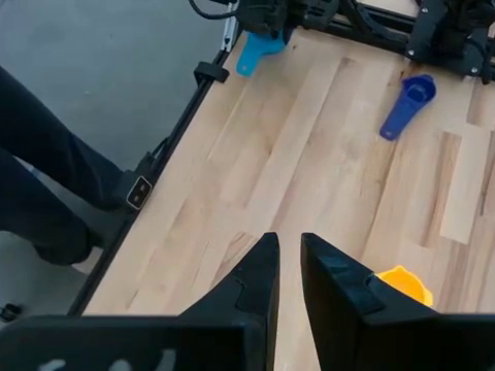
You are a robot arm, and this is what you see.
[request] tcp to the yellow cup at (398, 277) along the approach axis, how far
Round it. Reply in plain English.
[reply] The yellow cup at (398, 277) is 27 cm ahead.
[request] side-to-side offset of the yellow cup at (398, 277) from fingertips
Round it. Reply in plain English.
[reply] Close to 17 cm to the right.
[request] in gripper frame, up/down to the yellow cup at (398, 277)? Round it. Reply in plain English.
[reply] Should be 21 cm down.
